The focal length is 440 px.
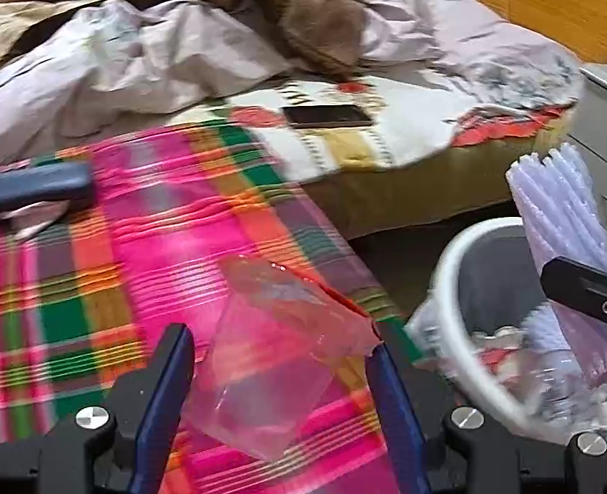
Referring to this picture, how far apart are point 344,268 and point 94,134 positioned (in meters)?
0.492

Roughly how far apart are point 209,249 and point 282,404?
21.6 cm

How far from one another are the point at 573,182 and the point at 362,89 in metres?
0.753

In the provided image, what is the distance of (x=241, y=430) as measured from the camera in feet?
0.377

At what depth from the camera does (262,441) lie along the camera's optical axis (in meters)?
0.117

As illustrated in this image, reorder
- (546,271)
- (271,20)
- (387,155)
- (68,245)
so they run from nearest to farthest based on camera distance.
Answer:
1. (546,271)
2. (68,245)
3. (387,155)
4. (271,20)

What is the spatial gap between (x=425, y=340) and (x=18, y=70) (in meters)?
0.619

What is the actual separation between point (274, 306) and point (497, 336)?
1.071 feet

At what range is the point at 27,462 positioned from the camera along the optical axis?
6.2cm

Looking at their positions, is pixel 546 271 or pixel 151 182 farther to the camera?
pixel 151 182

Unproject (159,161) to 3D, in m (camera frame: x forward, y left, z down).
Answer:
(0.396, 0.136, -0.080)

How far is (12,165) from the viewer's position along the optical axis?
36.3 cm

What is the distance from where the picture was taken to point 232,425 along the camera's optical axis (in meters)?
0.114

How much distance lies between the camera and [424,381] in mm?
92

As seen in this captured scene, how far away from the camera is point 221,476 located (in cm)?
20.0

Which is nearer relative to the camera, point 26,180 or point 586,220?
point 586,220

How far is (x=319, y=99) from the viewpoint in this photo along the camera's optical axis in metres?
0.805

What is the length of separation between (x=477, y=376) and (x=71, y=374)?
9.71 inches

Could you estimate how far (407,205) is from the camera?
2.468 feet

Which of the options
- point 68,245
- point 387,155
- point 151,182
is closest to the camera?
point 68,245

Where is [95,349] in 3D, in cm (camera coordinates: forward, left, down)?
(24.4, 12.6, 6.5)

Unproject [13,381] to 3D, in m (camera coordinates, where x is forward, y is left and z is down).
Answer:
(0.215, 0.173, 0.084)
